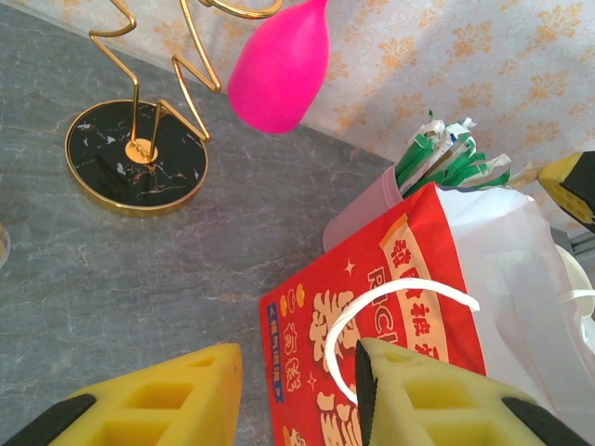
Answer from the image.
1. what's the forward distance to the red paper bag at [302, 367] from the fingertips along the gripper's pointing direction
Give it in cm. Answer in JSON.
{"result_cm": 16}
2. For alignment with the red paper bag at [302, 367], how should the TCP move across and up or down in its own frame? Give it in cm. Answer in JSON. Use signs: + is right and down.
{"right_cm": 0, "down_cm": 18}
